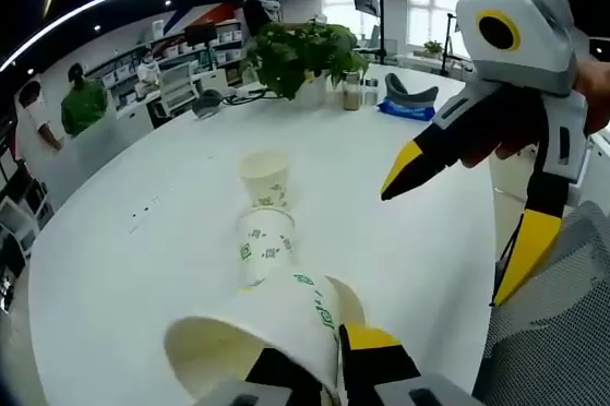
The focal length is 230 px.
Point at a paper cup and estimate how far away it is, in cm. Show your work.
Position in the image: (263, 168)
Edges: (241, 178), (286, 178)
Apparent size = 286 − 241 = 45 px
Real size ≈ 6.0 cm
Depth = focal length × real size ÷ apparent size = 230 × 6.0 ÷ 45 = 30.7 cm
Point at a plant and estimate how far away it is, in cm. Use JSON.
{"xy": [287, 58], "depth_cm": 50.6}
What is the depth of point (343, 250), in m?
0.294
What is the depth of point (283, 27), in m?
0.525
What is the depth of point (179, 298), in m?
0.240
